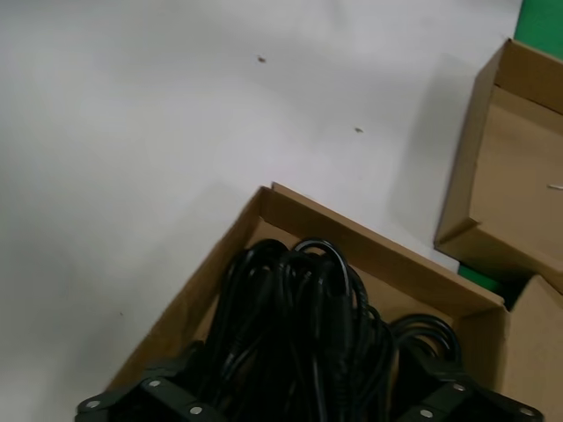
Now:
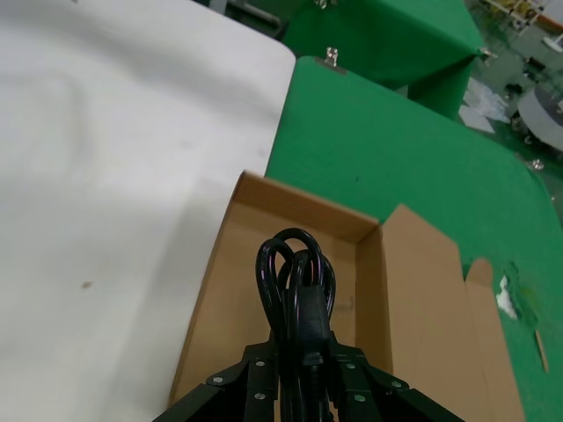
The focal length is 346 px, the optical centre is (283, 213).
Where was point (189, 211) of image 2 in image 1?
[436, 83]
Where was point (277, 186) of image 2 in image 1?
[543, 59]
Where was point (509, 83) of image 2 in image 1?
out of view
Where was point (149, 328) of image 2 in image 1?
[412, 175]
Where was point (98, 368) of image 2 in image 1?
[375, 197]
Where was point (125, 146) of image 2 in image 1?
[373, 20]
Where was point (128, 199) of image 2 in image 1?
[382, 66]
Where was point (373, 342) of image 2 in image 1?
out of view
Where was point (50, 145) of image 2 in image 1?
[313, 15]
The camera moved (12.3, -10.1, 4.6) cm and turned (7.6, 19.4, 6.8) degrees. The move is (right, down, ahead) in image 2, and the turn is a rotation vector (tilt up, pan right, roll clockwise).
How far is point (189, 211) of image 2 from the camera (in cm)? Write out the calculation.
In image 1: (436, 83)
Lens distortion: small
With the camera's turn undone = (436, 83) rotated by (-7.6, -19.4, -6.8) degrees = (295, 132)
Parallax in x = 295 - 189 = 106 px
Pixels from centre = 295 - 283 = 12 px
Depth = (focal length · move right - pixels from centre · move ahead) / parallax = (346 · 12.3 - 12 · 4.6) / 106 = (4255.8 - 55.2) / 106 = 4200.6 / 106 = 39.6 cm
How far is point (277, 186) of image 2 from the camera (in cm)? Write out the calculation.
In image 1: (543, 59)
Lens distortion: small
With the camera's turn undone = (543, 59) rotated by (-7.6, -19.4, -6.8) degrees = (372, 113)
Parallax in x = 372 - 277 = 95 px
Pixels from centre = 372 - 283 = 89 px
Depth = (focal length · move right - pixels from centre · move ahead) / parallax = (346 · 12.3 - 89 · 4.6) / 95 = (4255.8 - 409.4) / 95 = 3846.4 / 95 = 40.5 cm
